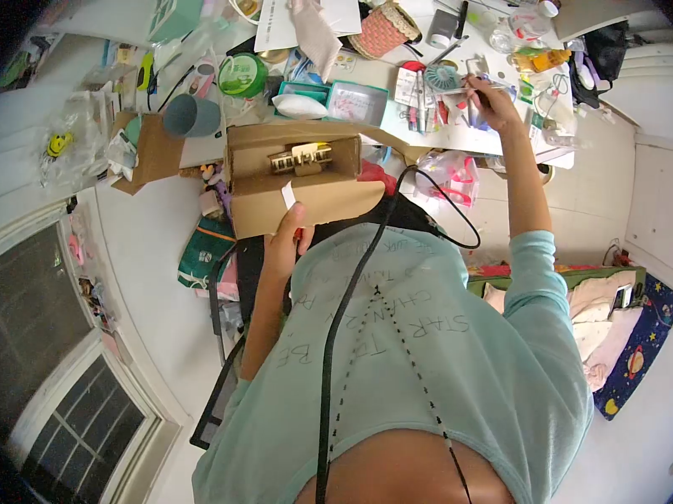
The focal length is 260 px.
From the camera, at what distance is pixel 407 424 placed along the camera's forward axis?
15.2 centimetres

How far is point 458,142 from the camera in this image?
45.5 cm

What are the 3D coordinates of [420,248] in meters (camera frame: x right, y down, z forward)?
(0.134, -0.007, 0.395)

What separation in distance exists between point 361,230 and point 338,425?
30.5 cm

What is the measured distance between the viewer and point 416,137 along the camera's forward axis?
47.2 centimetres

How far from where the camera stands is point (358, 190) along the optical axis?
316 mm

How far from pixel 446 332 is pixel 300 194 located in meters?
0.223

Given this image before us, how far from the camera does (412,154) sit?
0.925 m

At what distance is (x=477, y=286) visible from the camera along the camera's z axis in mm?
935

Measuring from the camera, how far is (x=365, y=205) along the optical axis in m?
0.326

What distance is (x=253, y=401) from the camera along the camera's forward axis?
8.35 inches

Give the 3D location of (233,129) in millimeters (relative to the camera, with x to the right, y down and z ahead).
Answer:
(-108, -128, 232)

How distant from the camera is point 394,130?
1.585 ft

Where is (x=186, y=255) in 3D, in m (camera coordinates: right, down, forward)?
(-0.642, 0.011, 0.970)

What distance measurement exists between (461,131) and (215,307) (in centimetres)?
90.2
